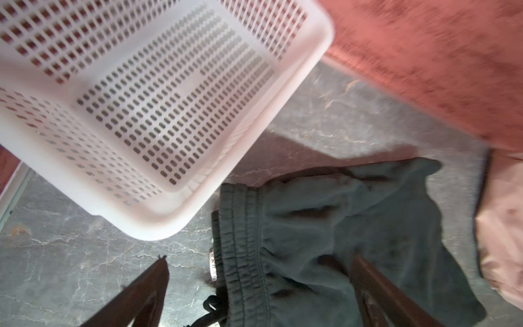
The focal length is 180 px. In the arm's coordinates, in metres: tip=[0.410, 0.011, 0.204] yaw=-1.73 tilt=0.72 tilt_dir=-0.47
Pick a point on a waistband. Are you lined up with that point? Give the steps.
Waistband: pixel (240, 240)
Spot straight below the gripper: (229, 233)
Offset right in the picture ≈ 0.014 m
Offset up in the picture ≈ -0.009 m
Picture right, in the arm's axes = (cos(yaw), sin(yaw)) = (cos(-1.73), sin(-1.73)) = (-0.159, -0.987)
Picture up, in the arm's axes = (-sin(yaw), cos(yaw)) = (0.987, -0.159)
Move = offset right · picture right + offset up · picture up = 0.014 · (-0.159, -0.987) + (-0.009) · (0.987, -0.159) = (-0.011, -0.012) m
New position = tip + move = (0.410, 0.011) + (-0.011, -0.012) = (0.399, -0.001) m
Length of the move = √((-0.011)² + (-0.012)²) = 0.016 m
Lined up (within 0.02 m)? 0.016 < 0.02, so yes
